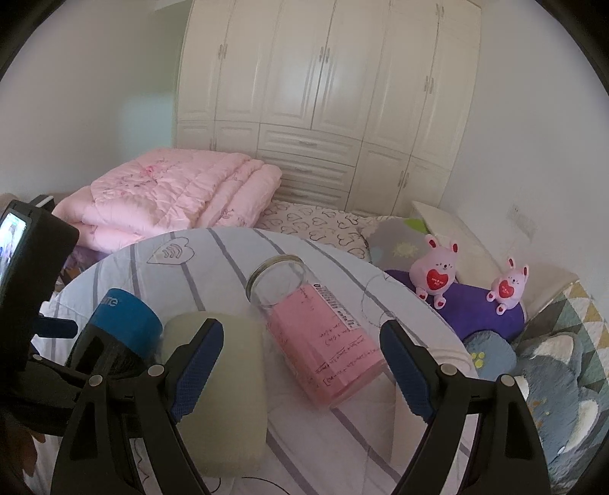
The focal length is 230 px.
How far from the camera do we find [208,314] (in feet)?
0.454

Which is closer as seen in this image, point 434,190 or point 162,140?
point 434,190

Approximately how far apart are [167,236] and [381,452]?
0.371 m

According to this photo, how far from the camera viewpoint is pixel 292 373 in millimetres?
188

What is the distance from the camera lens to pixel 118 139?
1.749 metres

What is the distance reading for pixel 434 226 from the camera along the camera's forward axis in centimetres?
113.5

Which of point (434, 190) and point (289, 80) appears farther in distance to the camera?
point (434, 190)

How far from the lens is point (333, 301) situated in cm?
18.2

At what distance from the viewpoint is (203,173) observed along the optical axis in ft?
3.175

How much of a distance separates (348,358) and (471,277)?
95.5cm

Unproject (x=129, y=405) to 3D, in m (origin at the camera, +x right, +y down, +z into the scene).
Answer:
(-0.059, 0.050, 0.054)

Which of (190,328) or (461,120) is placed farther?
(461,120)

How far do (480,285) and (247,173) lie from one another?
4.030ft

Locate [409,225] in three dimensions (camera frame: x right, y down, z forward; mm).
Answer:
(555, -183, 1090)

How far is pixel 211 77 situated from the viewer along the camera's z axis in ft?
4.353

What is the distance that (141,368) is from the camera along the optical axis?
0.449 ft

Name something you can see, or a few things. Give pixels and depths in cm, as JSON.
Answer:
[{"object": "pink sleeve", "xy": [316, 339], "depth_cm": 15.7}, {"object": "folded pink quilt", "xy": [171, 198], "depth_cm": 76.5}]

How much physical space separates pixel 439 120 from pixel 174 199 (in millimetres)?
1807
